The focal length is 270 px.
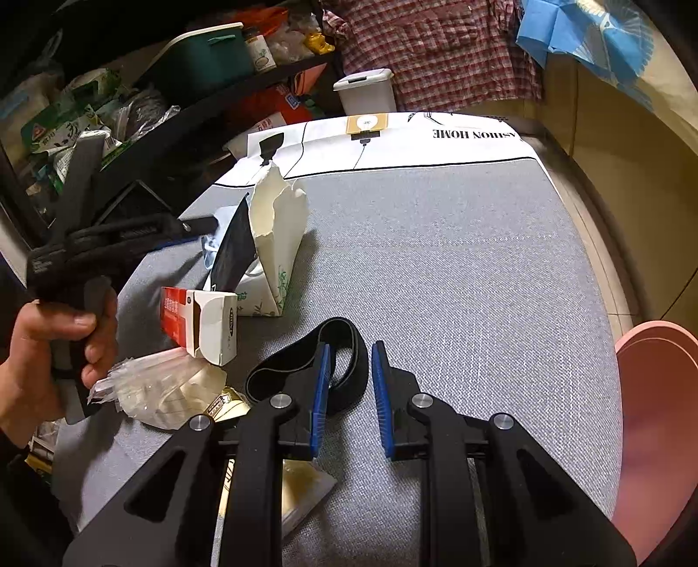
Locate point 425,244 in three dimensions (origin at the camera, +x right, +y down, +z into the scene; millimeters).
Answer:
(54, -29, 180)

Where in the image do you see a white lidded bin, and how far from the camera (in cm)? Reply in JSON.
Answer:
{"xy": [367, 91], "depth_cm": 73.6}

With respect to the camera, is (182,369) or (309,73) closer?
(182,369)

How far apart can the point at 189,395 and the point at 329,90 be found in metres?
1.149

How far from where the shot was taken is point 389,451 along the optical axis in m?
0.064

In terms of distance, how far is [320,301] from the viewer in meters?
0.175

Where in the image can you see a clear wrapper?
(157,388)

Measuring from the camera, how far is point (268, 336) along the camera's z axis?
0.168 meters

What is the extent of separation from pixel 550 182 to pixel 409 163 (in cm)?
14.9

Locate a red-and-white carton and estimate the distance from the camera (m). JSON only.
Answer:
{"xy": [196, 322], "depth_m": 0.113}

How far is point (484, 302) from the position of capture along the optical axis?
0.137m

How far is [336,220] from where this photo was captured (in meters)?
0.228

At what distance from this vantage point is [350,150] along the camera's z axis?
0.315 meters

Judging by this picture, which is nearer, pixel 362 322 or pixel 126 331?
pixel 362 322

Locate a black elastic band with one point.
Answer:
(301, 362)

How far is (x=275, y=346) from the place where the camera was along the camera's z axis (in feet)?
0.530

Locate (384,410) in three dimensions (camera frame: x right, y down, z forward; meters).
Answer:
(0.011, 0.038, 0.076)

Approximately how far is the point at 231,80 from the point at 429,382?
2.158ft

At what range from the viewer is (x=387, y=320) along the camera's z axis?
0.499 feet

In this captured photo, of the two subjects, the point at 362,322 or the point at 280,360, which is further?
the point at 362,322

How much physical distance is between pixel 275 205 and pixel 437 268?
10.7 cm

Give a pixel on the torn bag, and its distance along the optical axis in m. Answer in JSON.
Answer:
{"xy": [275, 244], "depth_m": 0.149}

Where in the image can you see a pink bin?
(658,415)
